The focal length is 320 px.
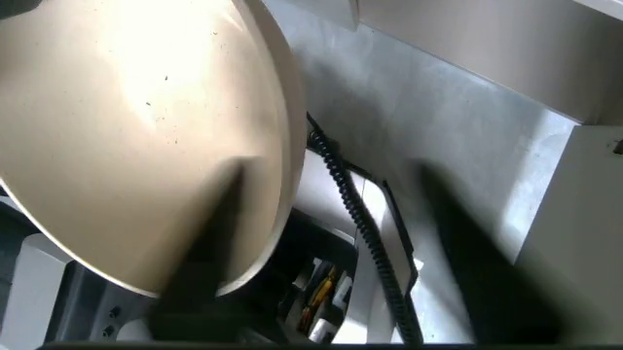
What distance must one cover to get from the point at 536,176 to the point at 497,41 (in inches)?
10.62

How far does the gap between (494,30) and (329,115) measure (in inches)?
12.60

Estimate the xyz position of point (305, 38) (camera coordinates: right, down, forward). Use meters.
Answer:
(-0.013, -0.276, 0.640)

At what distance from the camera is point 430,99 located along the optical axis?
60.5cm

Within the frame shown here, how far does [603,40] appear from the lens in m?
0.43

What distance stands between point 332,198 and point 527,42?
1.190ft

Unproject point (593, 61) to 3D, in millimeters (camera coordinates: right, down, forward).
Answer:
(393, -158, 442)

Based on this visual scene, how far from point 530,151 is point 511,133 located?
0.05m

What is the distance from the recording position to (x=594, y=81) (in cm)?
44.7

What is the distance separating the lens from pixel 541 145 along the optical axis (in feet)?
1.86

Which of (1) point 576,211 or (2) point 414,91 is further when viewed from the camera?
(2) point 414,91

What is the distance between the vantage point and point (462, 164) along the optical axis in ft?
2.02

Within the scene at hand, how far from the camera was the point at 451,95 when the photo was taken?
59.1 centimetres

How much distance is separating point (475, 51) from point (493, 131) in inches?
6.89

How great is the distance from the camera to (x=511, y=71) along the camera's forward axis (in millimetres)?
474

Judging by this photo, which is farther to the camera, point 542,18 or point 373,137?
point 373,137

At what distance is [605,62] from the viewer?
1.438ft

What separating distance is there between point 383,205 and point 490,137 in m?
0.29

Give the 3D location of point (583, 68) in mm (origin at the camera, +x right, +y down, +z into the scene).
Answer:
(384, -151, 447)

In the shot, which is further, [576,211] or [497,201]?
[497,201]

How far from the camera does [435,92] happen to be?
599mm
